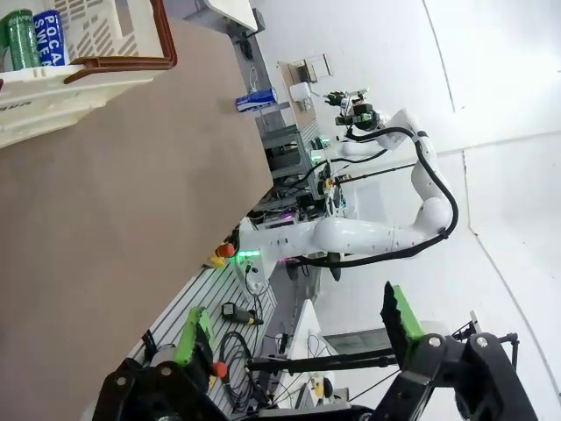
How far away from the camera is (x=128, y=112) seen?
1.671ft

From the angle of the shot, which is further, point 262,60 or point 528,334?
point 262,60

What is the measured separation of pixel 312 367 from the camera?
0.735m

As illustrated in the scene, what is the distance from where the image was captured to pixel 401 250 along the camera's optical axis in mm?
948

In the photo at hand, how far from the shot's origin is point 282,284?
11.562ft

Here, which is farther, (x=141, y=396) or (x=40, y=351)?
(x=40, y=351)

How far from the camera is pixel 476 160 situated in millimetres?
3600

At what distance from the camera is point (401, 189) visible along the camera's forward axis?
393.4 cm

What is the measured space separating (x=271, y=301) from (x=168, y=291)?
0.820 m

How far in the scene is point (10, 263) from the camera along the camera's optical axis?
0.268 metres

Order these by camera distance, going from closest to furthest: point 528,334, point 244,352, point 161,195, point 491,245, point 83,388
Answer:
point 83,388 < point 161,195 < point 244,352 < point 528,334 < point 491,245

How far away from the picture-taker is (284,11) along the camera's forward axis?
3514 mm

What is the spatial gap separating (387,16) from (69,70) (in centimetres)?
399.4

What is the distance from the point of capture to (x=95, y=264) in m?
0.401

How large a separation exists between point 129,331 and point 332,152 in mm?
2462

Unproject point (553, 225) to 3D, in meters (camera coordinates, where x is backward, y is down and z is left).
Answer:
(-3.155, 0.139, -3.646)

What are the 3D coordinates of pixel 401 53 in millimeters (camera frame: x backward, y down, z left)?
(-3324, -1954, -1432)

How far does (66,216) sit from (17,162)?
103mm

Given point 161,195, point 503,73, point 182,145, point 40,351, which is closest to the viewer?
point 40,351

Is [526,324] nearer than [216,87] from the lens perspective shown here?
No

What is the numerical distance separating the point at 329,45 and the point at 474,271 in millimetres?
3312

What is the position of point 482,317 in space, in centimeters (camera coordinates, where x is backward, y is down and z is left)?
(-268.6, 104.7, -204.4)

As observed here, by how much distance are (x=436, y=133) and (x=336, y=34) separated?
177.4cm
